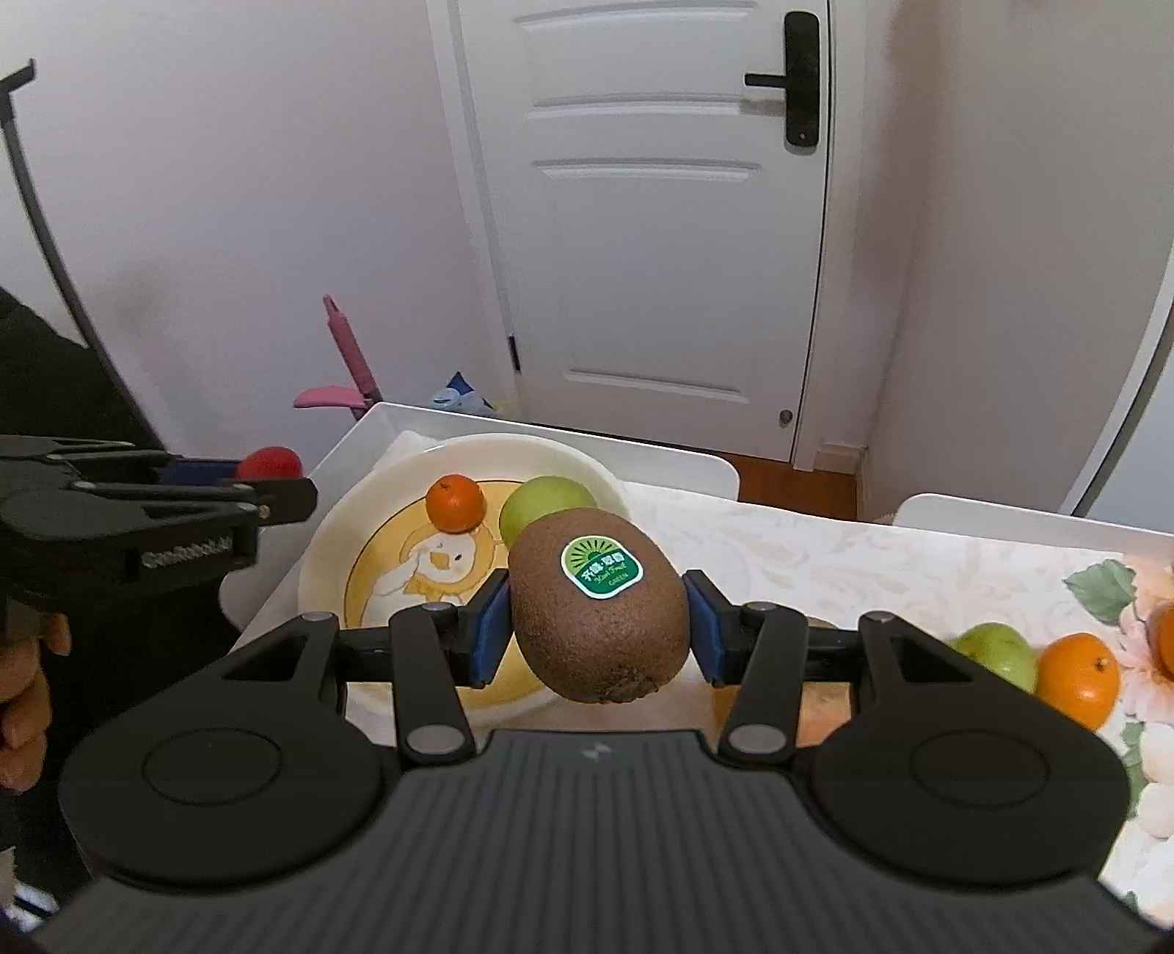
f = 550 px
How wide must the gripper open to fit around the orange at (x=454, y=501) (m)?
approx. 0.038 m

the brown kiwi at (x=617, y=647) or the plate at (x=376, y=558) nearer to camera
the brown kiwi

how far apart the brown kiwi at (x=617, y=647) and the plate at (x=376, y=558)
[m]
approx. 0.254 m

How wide is the brown kiwi at (x=617, y=647), so I know how far to open the claw (m)?
approx. 0.041 m

